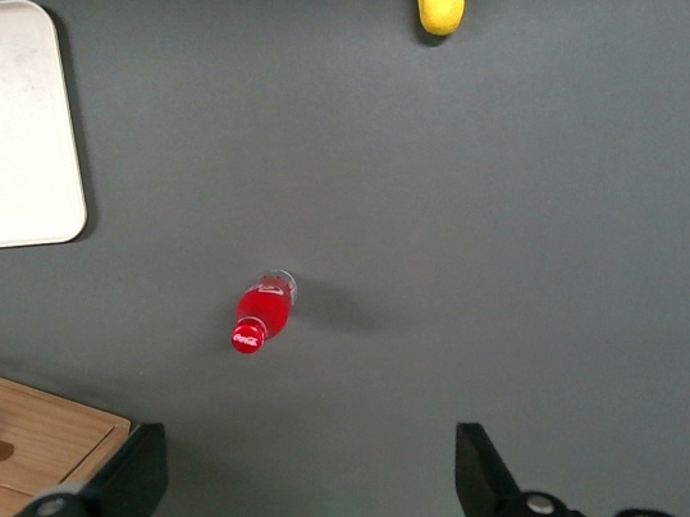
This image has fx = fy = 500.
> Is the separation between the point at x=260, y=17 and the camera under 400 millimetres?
No.
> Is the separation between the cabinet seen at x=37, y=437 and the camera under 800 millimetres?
Yes.
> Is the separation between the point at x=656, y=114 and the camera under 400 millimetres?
No.
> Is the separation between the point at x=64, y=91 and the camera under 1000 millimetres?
Yes.
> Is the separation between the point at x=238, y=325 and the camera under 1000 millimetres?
Yes.
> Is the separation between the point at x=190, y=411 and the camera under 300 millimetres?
No.
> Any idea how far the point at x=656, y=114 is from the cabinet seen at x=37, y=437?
About 816 millimetres, straight-line.
